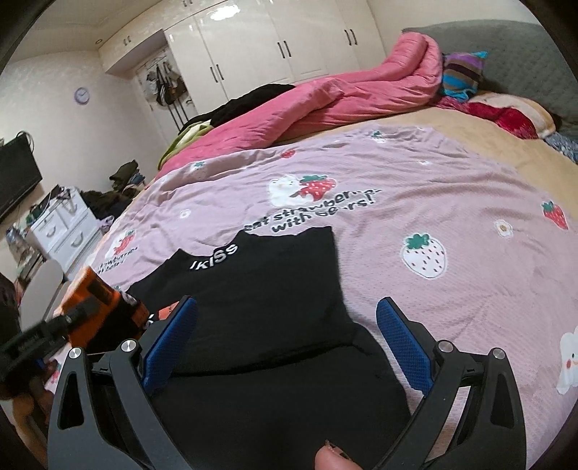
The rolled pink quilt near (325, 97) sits 79.3 cm from the camera.
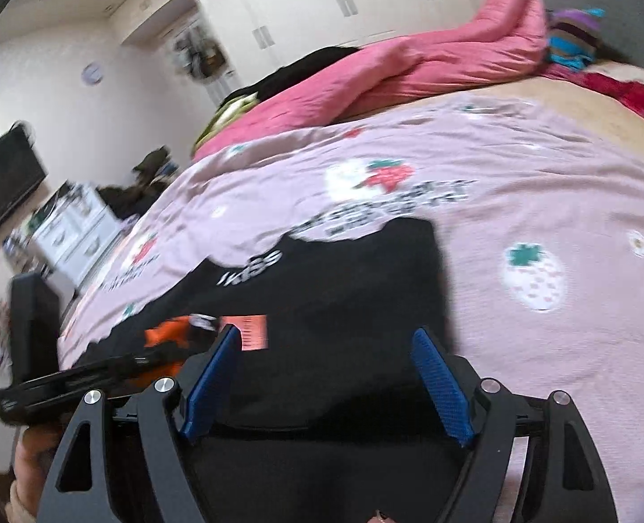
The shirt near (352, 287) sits 24.5 cm from the camera.
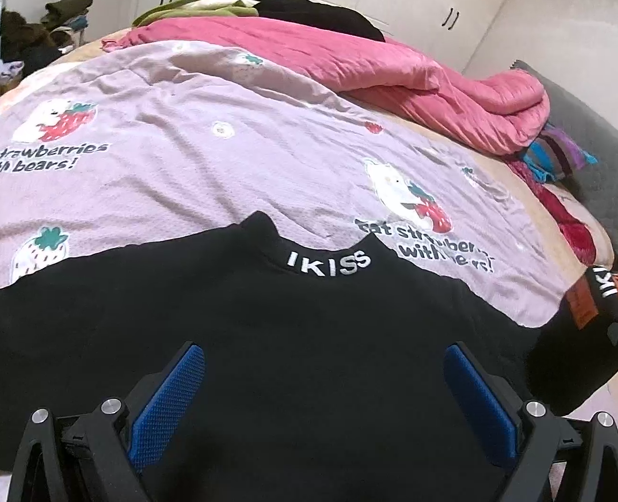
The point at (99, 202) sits 23.2 cm from the camera.
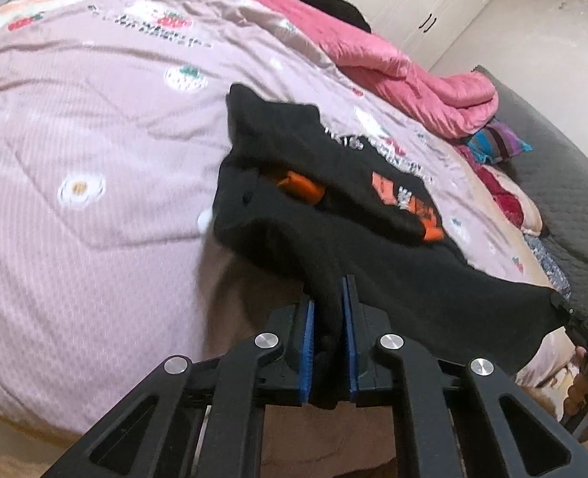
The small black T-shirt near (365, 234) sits 31.0 cm from the camera.
